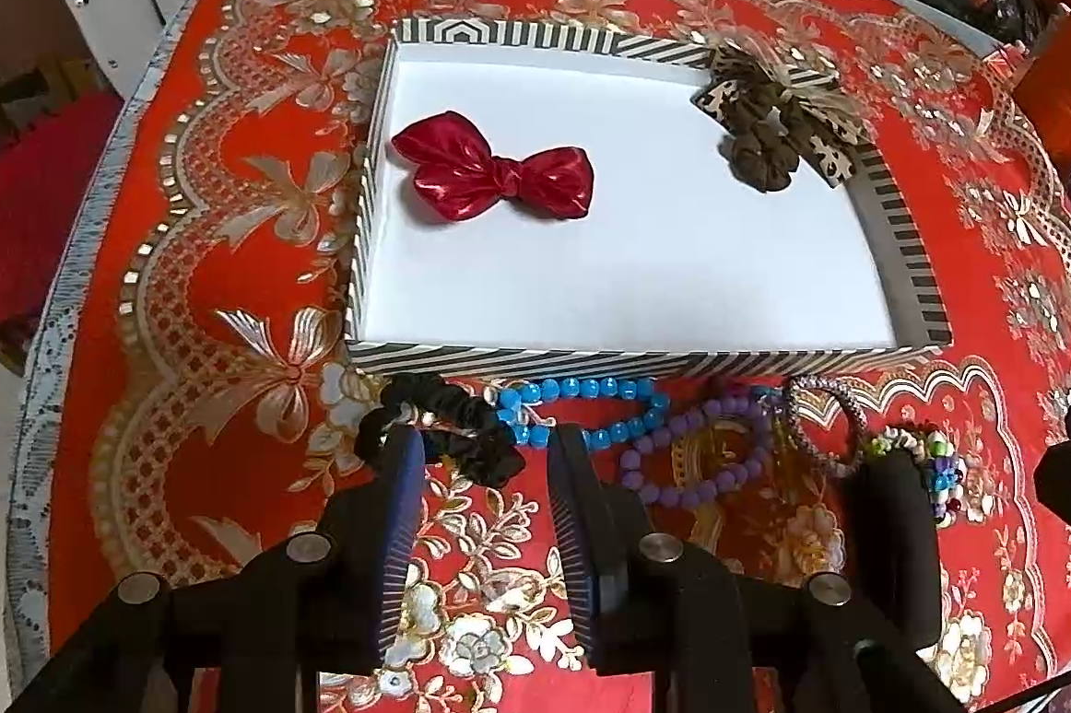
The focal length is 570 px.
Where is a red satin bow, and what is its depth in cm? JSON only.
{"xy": [458, 177], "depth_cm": 28.9}
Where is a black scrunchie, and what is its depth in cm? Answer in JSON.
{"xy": [484, 448], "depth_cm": 23.1}
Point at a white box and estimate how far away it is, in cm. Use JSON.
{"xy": [683, 273], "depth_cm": 29.5}
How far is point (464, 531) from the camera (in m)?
0.225
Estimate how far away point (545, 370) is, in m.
0.247
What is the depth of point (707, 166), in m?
0.337
